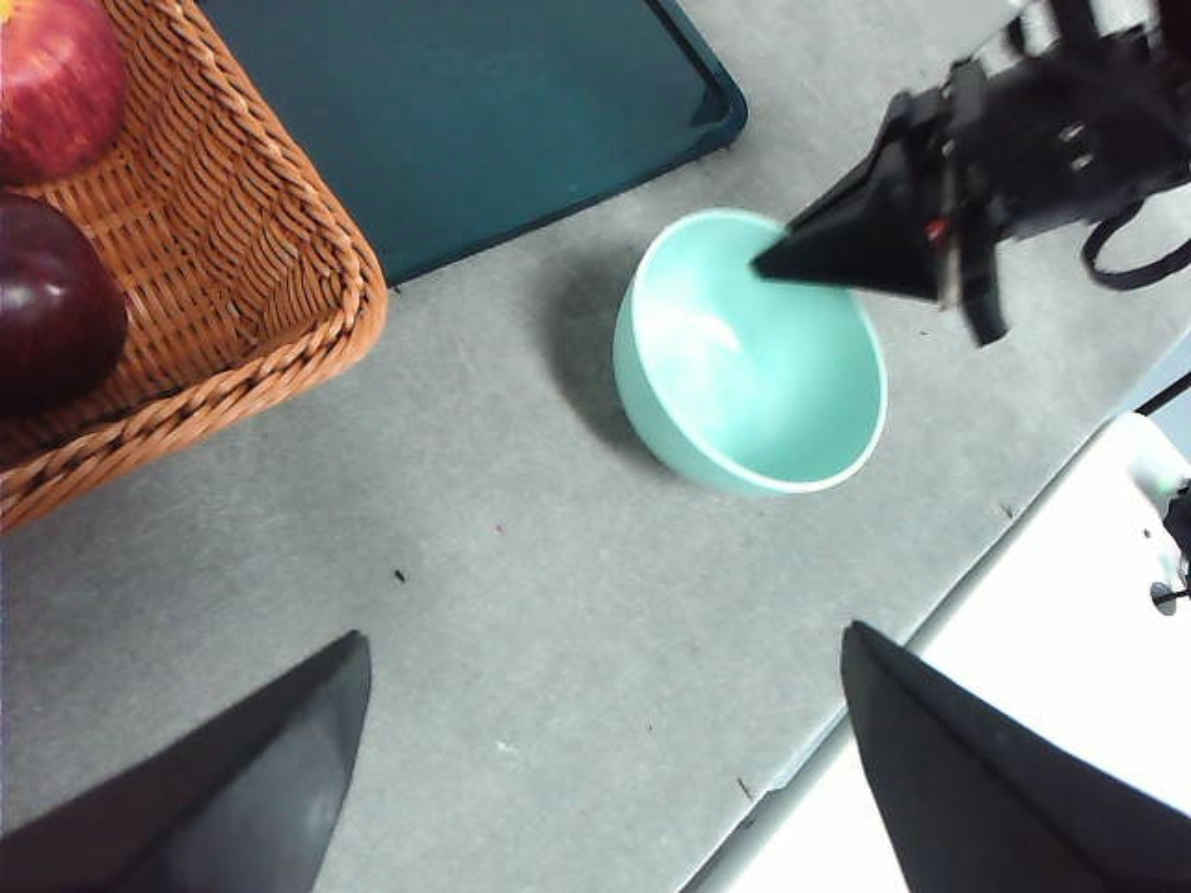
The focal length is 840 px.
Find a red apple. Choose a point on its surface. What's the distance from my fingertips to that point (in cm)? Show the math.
Where the fingertips would meet: pixel (616, 651), depth ≈ 12.3 cm
Red apple: pixel (64, 317), depth ≈ 24.2 cm
Ahead = object depth - fingertip depth = 24.2 - 12.3 = 11.9 cm
Right of the fingertips ≈ -15.7 cm
Down from the fingertips ≈ -6.7 cm
Distance = √(ahead² + right² + down²) = √(11.9² + (-15.7)² + (-6.7)²) = 20.8 cm
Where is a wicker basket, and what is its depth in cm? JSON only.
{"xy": [250, 279], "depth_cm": 31.0}
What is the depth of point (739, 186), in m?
0.461
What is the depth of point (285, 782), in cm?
9.6
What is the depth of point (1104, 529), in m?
0.471
